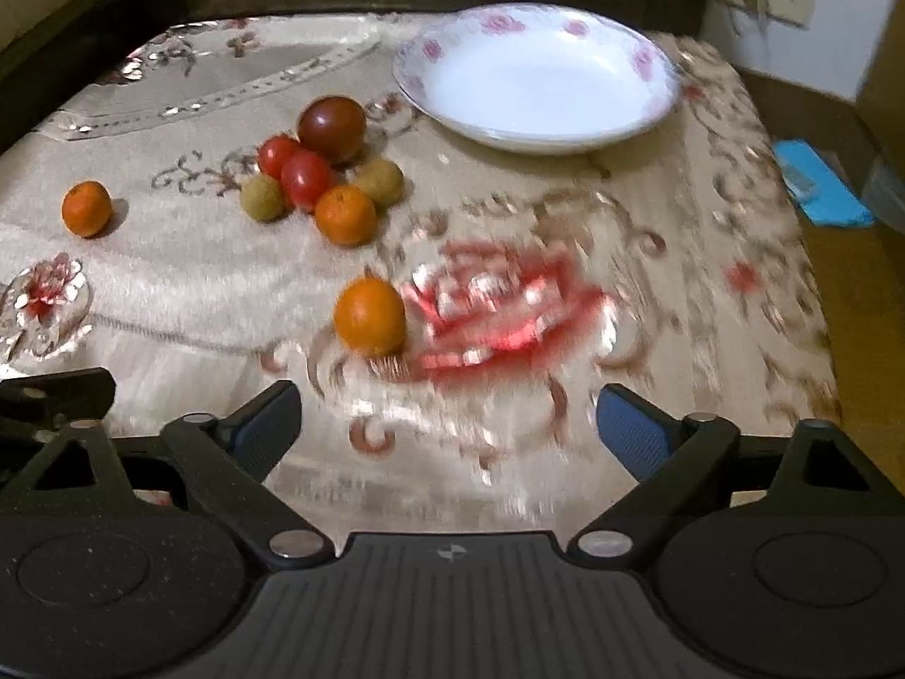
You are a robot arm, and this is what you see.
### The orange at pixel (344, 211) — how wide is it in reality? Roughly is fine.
To fit around the orange at pixel (344, 211), the fingers should spread 3 cm.

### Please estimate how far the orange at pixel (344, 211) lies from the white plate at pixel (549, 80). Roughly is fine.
The actual distance between the orange at pixel (344, 211) and the white plate at pixel (549, 80) is close to 18 cm.

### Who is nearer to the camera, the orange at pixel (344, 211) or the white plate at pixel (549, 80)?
Of the two, the orange at pixel (344, 211) and the white plate at pixel (549, 80), the one nearest the camera is the orange.

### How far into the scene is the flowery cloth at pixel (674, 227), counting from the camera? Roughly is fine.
The flowery cloth at pixel (674, 227) appears at a camera distance of 27 cm.

